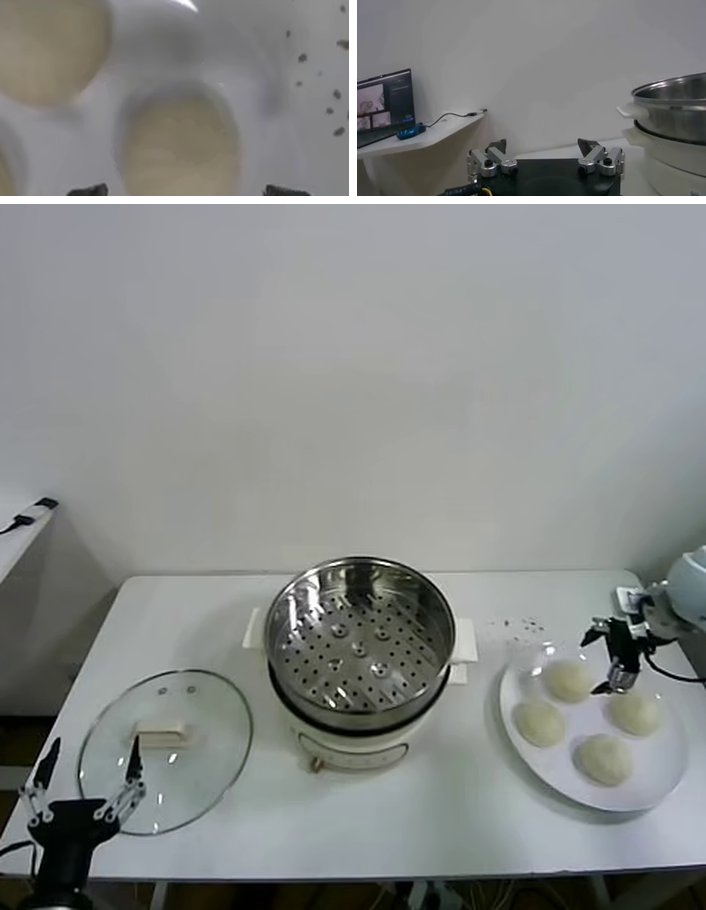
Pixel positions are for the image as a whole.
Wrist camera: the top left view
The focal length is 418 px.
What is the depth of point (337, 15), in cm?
31.3
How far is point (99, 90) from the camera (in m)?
0.28
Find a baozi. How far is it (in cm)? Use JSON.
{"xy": [178, 156], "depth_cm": 28.9}
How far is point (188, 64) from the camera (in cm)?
29.1
